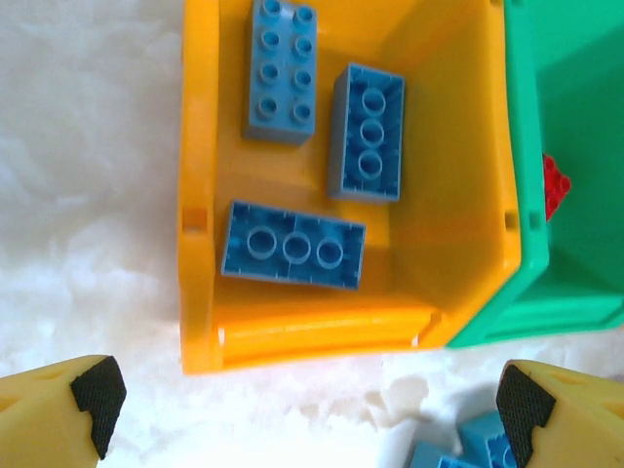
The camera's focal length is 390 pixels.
Query: If fog creeps into the image from the bottom edge, which of the blue two-by-four brick at <283, 60> or the red lego at <558, 184> is swallowed first?
Result: the red lego
Query: To place a caption next to the red lego at <558, 184> inside the gap between the red lego at <558, 184> and the gripper, should it sit to the right or left of the red lego at <558, 184>?
Result: left
Query: After turning the printed photo 360 degrees, which side of the blue two-by-four brick at <283, 60> is the red lego at <558, 184> on, right or left?
Result: right
